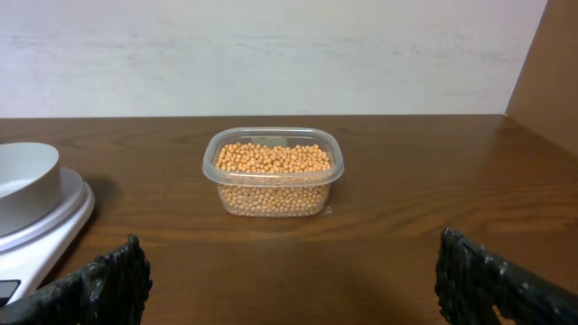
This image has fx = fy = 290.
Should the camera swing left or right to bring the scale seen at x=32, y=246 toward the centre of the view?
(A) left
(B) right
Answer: (A) left
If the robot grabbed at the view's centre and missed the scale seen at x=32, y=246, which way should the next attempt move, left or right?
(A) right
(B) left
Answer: (B) left
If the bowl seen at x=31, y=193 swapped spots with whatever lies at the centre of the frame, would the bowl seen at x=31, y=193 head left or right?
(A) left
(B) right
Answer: (B) right
